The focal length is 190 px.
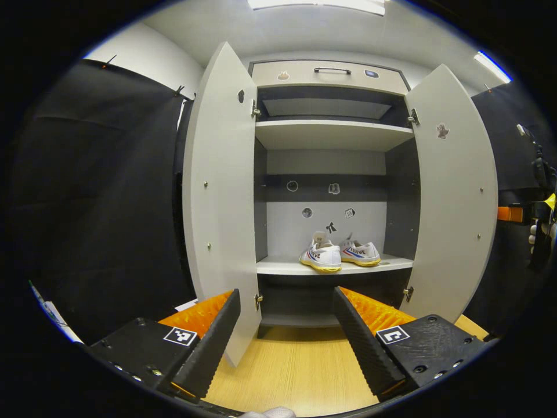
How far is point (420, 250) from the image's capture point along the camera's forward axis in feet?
1.276

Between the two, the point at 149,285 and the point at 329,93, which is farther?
the point at 149,285

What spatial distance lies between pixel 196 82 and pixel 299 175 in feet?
3.472

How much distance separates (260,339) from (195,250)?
1.988 feet

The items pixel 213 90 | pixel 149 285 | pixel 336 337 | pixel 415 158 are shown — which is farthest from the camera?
pixel 149 285

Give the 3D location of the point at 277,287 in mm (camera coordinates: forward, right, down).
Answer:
(706, -10, 369)

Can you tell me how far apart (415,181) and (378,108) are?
12.72 inches

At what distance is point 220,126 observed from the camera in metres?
0.259

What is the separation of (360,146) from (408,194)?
259 mm

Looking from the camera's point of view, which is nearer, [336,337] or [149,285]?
[336,337]

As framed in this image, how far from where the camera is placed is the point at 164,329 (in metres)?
0.064

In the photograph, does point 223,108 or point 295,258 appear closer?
point 223,108

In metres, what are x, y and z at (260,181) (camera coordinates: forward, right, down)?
(0.616, -0.060, -0.105)

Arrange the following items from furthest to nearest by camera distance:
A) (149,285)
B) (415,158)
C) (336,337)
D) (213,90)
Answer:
(149,285) > (336,337) > (415,158) > (213,90)

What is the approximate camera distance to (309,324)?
498 mm

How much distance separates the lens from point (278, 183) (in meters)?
0.693

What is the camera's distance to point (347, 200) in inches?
26.71

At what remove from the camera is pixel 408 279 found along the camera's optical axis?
0.429 m

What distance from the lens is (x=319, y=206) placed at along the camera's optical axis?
0.690 m

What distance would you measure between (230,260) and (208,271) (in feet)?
0.263

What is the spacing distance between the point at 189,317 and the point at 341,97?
2.144ft

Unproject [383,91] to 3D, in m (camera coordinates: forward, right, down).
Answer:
(0.367, 0.294, -0.390)

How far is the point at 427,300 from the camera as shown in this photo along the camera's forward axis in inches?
11.97
